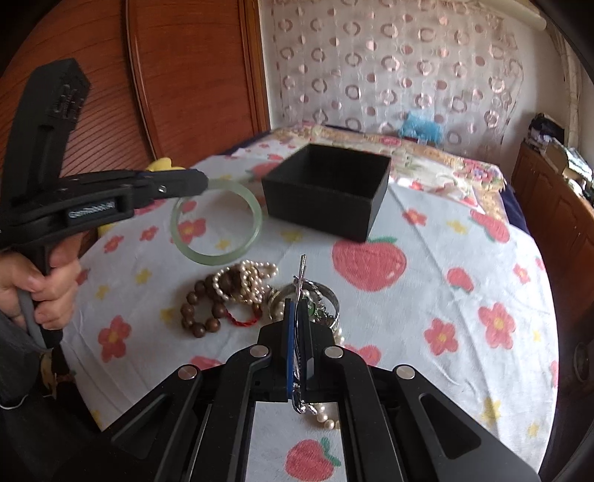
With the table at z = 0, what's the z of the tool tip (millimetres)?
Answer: 58 millimeters
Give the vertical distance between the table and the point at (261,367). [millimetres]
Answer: 94 millimeters
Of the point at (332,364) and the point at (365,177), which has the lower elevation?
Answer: the point at (365,177)
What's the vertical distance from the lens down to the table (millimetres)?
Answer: 175 millimeters
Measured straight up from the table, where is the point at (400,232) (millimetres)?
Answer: 0 millimeters
